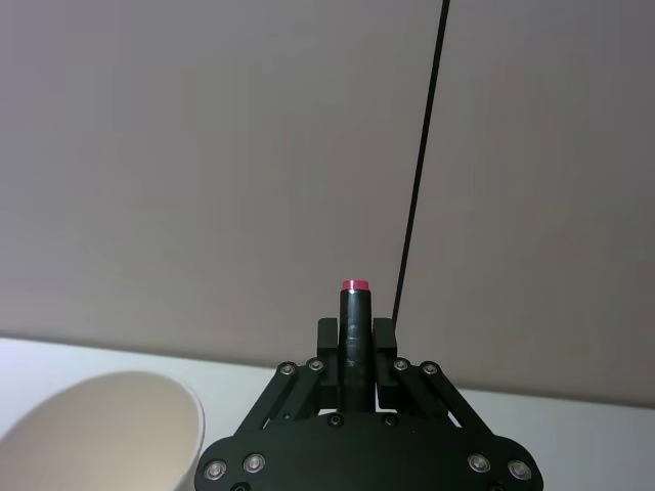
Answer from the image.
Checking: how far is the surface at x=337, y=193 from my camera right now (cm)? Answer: It's roughly 28.9cm from the lens.
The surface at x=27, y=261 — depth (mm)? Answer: Around 342mm.
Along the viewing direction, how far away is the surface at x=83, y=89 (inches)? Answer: Estimated at 10.6in.
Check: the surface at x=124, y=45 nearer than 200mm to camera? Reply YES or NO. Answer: NO
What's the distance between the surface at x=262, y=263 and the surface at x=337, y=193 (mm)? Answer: The distance is about 85mm.
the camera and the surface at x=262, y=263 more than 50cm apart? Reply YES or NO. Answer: NO
